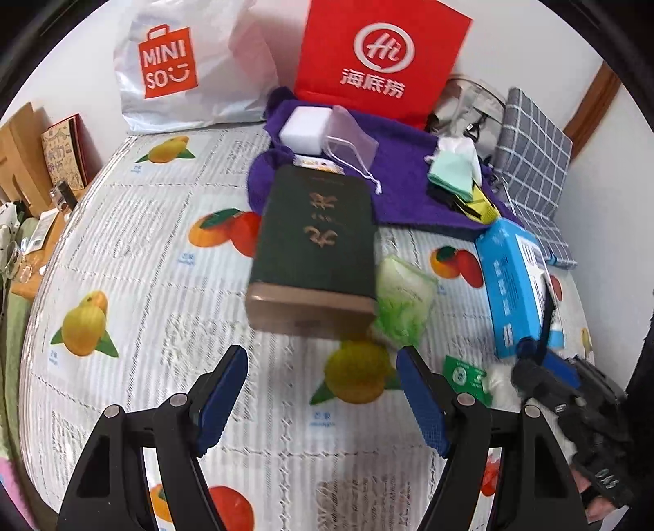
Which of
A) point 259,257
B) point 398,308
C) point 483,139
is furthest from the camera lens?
point 483,139

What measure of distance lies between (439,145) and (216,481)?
1.467 ft

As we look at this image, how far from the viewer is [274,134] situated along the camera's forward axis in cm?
24.6

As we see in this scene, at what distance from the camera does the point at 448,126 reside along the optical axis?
351 millimetres

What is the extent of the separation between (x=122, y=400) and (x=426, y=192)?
0.400m

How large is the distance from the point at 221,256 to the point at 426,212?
0.205m

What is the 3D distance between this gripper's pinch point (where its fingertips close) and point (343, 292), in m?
0.035

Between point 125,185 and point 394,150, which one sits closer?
point 125,185

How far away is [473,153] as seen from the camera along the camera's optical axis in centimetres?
26.7

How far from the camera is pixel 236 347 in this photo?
105 mm

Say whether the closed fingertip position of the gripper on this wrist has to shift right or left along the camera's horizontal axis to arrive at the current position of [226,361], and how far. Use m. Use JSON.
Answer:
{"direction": "left", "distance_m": 0.040}

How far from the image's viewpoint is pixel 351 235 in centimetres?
16.3

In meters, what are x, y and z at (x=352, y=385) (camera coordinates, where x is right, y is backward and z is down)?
(0.022, -0.179, 0.077)

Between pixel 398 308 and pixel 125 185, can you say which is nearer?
pixel 398 308

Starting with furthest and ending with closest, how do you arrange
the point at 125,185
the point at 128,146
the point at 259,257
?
1. the point at 128,146
2. the point at 125,185
3. the point at 259,257

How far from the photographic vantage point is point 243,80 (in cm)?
23.2

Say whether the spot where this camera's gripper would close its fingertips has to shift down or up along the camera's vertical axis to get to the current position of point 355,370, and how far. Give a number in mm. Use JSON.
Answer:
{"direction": "down", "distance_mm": 32}

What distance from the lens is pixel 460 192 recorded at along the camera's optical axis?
0.283 meters

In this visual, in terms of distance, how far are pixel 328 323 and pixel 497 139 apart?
452 millimetres

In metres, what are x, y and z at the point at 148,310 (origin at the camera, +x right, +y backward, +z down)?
(-0.144, -0.171, 0.022)

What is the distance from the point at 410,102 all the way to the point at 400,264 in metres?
0.296

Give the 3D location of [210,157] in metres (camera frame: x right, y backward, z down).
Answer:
(-0.139, -0.261, -0.157)

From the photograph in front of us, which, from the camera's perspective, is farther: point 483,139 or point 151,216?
point 483,139

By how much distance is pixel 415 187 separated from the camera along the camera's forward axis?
0.304 meters

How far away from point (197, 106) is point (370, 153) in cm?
24.7

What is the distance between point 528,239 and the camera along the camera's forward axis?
0.757 ft

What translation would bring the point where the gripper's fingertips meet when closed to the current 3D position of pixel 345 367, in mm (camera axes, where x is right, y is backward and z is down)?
(17, -55, 30)
